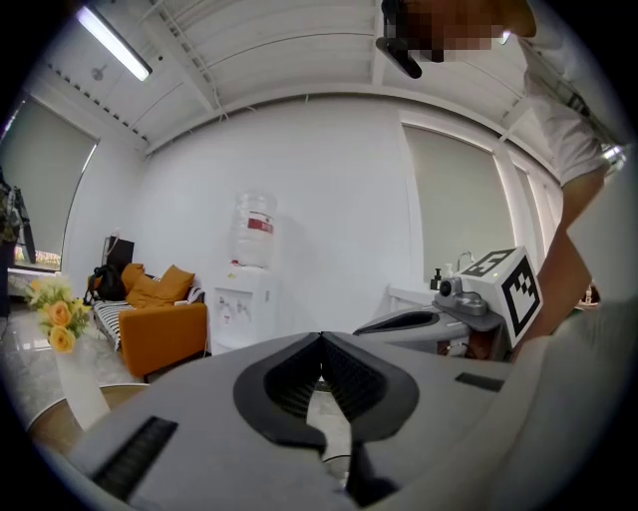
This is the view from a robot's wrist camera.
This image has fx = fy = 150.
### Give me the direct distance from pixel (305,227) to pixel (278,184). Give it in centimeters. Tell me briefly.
~45.1 centimeters

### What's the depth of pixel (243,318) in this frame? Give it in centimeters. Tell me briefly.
Estimated at 70.5 centimeters.

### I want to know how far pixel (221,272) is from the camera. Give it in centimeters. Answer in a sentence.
It's about 73.2 centimeters away.

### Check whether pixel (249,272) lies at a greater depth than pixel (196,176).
No

